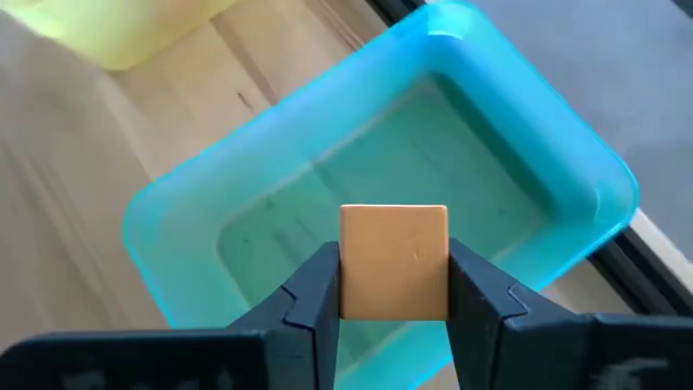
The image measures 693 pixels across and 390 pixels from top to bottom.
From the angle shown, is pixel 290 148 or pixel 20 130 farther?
pixel 20 130

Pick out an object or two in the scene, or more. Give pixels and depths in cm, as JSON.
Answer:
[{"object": "teal bin", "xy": [509, 141], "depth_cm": 20.2}, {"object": "orange block", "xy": [394, 260], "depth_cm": 9.4}]

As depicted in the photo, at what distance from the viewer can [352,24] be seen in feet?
0.79

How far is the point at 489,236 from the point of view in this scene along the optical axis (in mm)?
204

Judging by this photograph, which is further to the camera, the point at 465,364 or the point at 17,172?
the point at 17,172

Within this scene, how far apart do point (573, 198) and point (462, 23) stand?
105 mm

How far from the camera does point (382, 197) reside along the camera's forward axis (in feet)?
0.70

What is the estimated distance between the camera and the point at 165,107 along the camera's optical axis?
23.2cm

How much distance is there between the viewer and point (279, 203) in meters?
0.21

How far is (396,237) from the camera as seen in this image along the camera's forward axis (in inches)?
3.73

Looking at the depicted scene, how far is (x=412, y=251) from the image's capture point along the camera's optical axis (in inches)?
3.69

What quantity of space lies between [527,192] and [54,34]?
27.7 cm

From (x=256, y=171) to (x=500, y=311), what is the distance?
6.20 inches

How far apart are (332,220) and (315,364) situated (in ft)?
0.45

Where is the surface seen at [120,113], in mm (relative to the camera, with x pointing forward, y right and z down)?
(232, -156, -56)

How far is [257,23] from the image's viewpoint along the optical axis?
245 mm

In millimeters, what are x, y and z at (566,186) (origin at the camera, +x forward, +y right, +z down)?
(178, 109, -5)

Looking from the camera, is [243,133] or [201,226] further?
[201,226]
